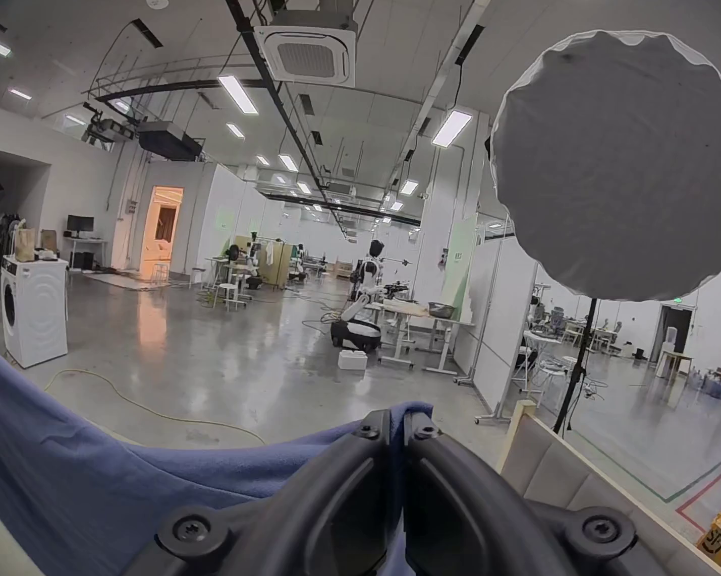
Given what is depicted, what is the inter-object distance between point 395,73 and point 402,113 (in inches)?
46.08

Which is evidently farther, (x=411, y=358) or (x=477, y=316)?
(x=411, y=358)

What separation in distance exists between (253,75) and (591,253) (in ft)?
17.31

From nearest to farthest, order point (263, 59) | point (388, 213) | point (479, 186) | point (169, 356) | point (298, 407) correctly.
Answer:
1. point (298, 407)
2. point (169, 356)
3. point (263, 59)
4. point (479, 186)
5. point (388, 213)

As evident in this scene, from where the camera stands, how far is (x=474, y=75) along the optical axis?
3.90m

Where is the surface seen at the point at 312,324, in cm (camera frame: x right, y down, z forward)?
(-85.3, 64.4, 502.2)

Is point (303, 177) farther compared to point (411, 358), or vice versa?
point (303, 177)

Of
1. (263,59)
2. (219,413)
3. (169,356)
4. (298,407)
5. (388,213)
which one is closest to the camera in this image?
(219,413)

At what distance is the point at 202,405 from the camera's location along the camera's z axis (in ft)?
6.33

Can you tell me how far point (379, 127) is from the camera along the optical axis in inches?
240.92

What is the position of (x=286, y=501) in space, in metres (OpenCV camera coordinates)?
(-0.019, 0.050, 0.055)

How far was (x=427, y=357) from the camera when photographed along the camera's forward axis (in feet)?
13.57

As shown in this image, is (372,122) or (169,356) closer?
(169,356)

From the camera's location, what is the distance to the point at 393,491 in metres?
0.09

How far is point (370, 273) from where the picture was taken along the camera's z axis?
3.96 m

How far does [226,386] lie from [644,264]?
2.88 metres

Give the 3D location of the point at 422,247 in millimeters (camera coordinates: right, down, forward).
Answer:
(1250, -844, 5756)

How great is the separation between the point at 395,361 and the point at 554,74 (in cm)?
356.2

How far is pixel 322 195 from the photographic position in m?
7.33

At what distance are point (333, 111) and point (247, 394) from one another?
6.25m

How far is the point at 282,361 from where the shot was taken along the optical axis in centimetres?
321.5

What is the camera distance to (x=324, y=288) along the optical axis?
22.515 feet

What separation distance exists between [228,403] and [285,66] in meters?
3.51
